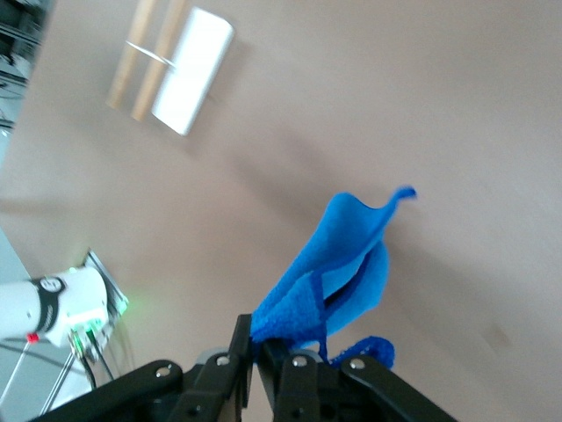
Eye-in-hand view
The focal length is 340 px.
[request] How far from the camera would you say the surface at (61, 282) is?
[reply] 0.763 m
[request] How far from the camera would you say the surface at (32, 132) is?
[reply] 1.034 m
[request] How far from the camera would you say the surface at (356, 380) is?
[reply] 0.105 m
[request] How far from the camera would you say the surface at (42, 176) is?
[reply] 1.003 m
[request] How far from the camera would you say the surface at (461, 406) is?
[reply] 0.455 m
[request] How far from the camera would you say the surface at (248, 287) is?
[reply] 0.628 m
